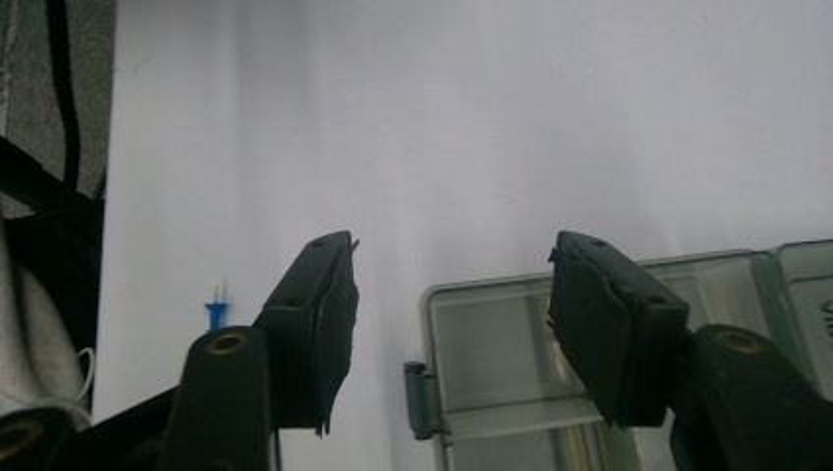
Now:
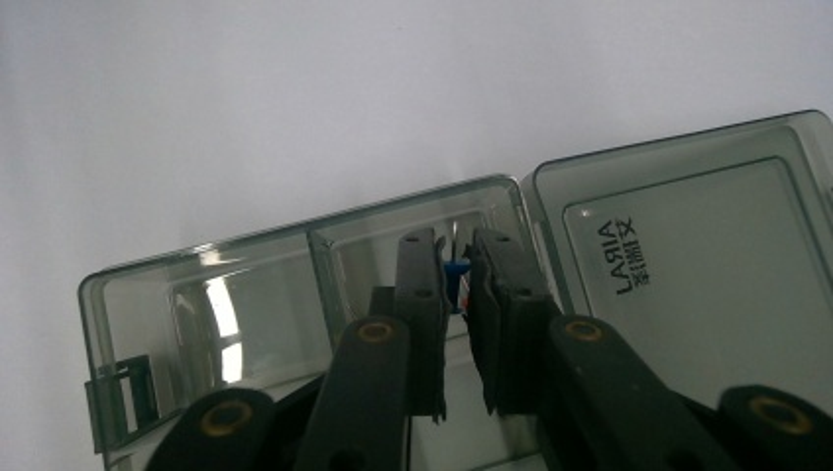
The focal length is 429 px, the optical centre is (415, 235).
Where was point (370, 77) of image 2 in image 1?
[601, 150]
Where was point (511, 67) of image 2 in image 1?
[721, 155]
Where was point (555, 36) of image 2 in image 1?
[759, 132]
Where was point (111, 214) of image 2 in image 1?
[383, 237]
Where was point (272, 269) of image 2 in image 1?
[513, 301]
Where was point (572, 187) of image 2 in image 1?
[799, 265]
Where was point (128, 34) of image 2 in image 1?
[407, 94]
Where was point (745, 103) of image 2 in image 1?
out of view
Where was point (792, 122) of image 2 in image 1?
out of view
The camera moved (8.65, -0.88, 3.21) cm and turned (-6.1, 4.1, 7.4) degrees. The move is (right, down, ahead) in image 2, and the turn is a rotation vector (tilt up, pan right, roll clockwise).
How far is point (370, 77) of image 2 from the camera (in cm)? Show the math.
Match in image 1: (601, 150)
Lens distortion: small
With the camera's turn undone = (601, 150) rotated by (6.1, -4.1, -7.4) degrees = (555, 83)
Shift in x = 555 - 370 = 185 px
Pixels from centre = 555 - 415 = 140 px
Depth = (focal length × move right - pixels from centre × move ahead) / shift = (429 × 8.65 - 140 × 3.21) / 185 = (3710.85 - 449.4) / 185 = 3261.45 / 185 = 17.6 cm
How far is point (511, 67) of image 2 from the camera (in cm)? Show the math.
Match in image 1: (721, 155)
Lens distortion: small
With the camera's turn undone = (721, 155) rotated by (6.1, -4.1, -7.4) degrees = (670, 75)
Shift in x = 670 - 511 = 159 px
Pixels from centre = 670 - 415 = 255 px
Depth = (focal length × move right - pixels from centre × move ahead) / shift = (429 × 8.65 - 255 × 3.21) / 159 = (3710.85 - 818.55) / 159 = 2892.3 / 159 = 18.2 cm
